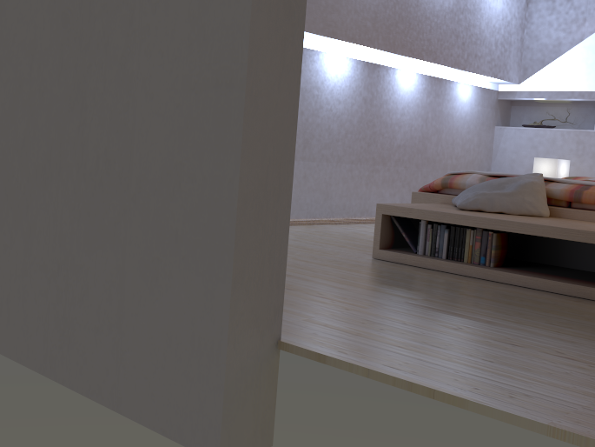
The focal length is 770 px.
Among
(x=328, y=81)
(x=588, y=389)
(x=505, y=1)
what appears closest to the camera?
(x=588, y=389)

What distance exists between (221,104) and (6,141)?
1.26 meters

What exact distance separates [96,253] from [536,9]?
20.0ft

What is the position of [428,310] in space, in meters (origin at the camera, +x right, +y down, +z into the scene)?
(0.50, 0.33, 2.93)

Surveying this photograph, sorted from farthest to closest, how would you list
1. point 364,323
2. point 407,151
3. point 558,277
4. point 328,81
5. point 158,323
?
point 407,151, point 328,81, point 558,277, point 364,323, point 158,323

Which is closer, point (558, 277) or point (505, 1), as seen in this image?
point (558, 277)

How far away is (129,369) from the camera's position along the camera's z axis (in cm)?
247

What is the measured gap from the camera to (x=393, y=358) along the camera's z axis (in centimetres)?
219

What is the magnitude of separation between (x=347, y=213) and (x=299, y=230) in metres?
0.86

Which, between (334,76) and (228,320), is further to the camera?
(334,76)

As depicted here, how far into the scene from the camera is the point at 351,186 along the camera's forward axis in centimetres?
618

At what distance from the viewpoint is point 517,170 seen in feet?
25.0

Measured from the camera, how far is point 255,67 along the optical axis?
82.6 inches

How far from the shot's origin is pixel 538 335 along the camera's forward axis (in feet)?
8.64

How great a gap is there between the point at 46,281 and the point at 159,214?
72cm

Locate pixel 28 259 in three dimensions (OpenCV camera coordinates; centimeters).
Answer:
(-101, 14, 290)

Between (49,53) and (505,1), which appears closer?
(49,53)

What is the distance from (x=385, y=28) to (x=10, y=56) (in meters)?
3.54

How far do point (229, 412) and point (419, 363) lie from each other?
55cm

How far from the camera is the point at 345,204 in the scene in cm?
616

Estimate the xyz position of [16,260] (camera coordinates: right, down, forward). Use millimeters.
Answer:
(-1080, 141, 2964)

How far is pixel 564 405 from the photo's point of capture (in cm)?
187

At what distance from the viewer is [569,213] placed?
414 centimetres
